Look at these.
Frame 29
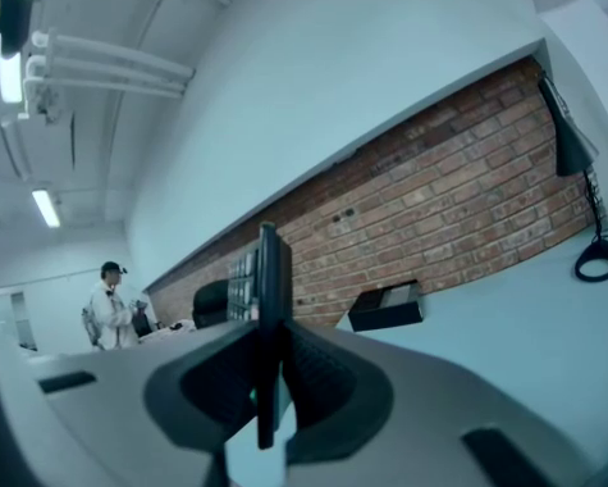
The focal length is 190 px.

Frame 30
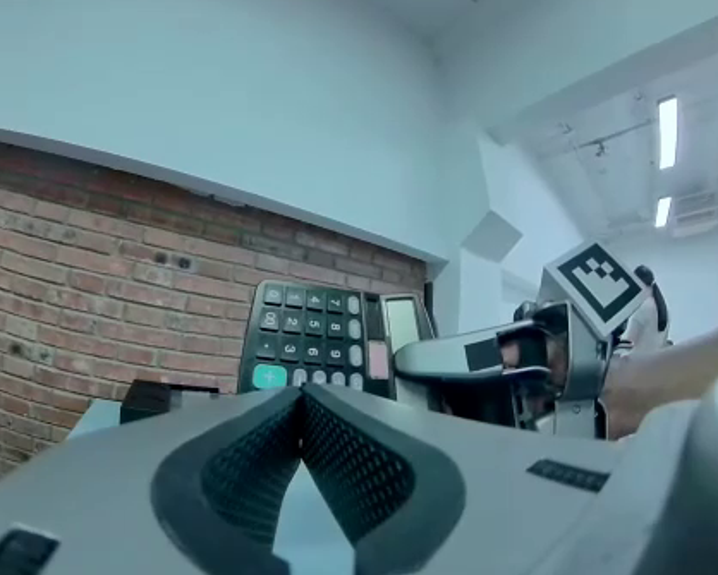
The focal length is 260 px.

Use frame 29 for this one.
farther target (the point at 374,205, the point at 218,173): point at 218,173
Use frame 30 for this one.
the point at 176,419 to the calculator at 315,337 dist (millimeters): 132
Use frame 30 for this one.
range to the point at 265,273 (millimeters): 800
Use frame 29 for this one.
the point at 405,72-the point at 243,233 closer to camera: point at 405,72
